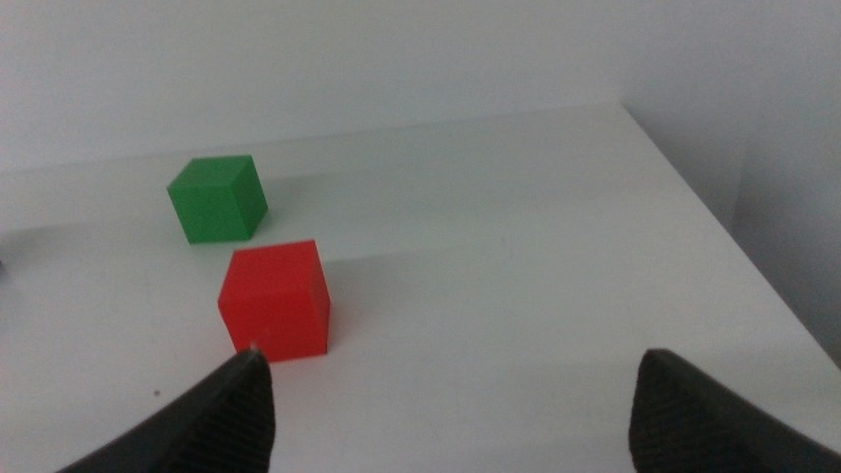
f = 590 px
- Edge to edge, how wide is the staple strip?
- This image doesn't seem to have a staple strip in it.
- Where in the image do you see a red cube, and how far from the camera (in cm)?
- column 275, row 301, 32.0 cm
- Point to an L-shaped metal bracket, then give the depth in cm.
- I don't see an L-shaped metal bracket.
- how far away is the green cube from the camera in this shot
- 44.8 cm
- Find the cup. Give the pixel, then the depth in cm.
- I can't find the cup in this picture.
